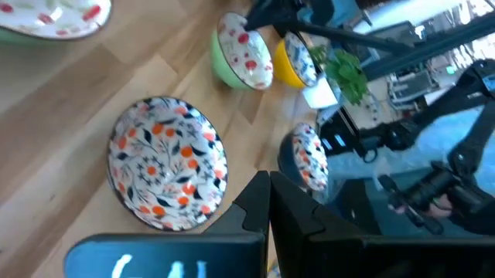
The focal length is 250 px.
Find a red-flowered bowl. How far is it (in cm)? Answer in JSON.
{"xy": [302, 153], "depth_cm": 48.3}
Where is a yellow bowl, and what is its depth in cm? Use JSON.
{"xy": [291, 69], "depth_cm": 47.8}
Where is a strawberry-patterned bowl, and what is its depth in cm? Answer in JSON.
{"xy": [45, 19], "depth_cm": 21.2}
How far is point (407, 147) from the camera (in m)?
0.743
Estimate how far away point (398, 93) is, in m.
4.788
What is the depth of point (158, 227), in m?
0.203
